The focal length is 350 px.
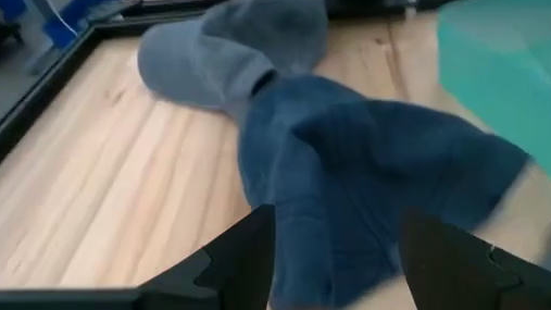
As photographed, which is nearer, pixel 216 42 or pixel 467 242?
pixel 467 242

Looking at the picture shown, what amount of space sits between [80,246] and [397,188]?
23.8cm

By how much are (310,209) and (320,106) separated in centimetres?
8.4

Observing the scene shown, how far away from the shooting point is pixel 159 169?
0.318 metres

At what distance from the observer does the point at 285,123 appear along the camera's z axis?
0.804ft

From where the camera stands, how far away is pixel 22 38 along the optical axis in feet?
9.174

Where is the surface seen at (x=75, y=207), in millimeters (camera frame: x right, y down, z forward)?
(-165, 43, 304)

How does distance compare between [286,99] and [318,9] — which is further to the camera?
[318,9]

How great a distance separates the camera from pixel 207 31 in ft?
1.168

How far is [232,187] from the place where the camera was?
289 mm

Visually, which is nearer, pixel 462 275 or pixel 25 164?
pixel 462 275

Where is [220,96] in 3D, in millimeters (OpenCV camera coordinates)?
(-51, -55, 339)

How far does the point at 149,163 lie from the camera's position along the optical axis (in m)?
0.325

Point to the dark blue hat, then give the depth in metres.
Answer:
(368, 180), 0.246 metres

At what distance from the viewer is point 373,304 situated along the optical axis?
0.673 feet

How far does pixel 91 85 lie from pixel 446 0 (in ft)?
1.444

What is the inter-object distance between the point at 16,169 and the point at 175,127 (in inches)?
5.98

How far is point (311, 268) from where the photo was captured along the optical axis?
0.182 metres
